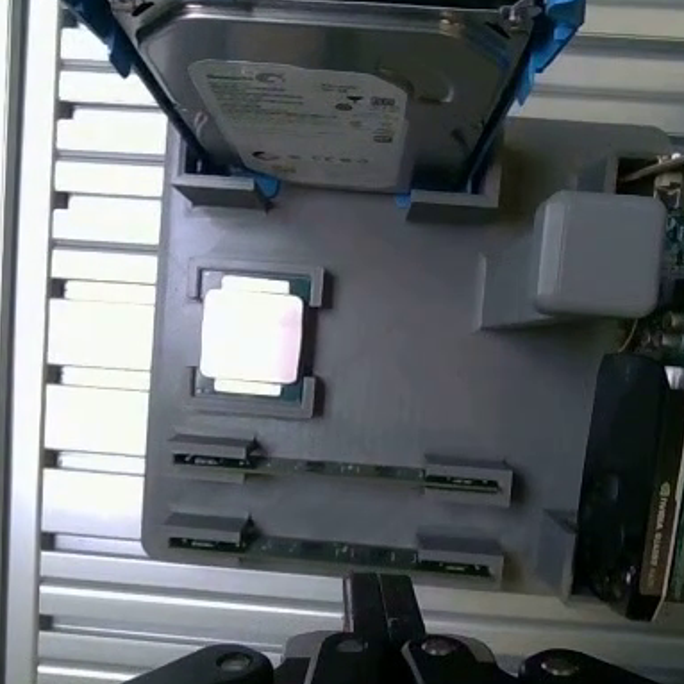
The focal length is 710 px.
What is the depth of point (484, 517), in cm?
31.2
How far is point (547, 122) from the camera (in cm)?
30.1
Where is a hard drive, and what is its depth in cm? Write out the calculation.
Pixel: (367, 77)
Opposite edges: (143, 79), (531, 79)
Size in pixels = 531 - 143 = 388 px
Actual size: about 11.0 cm
Distance = focal length * actual size / size in pixels = 710 * 11.0 / 388 = 20.1 cm
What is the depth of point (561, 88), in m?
0.31
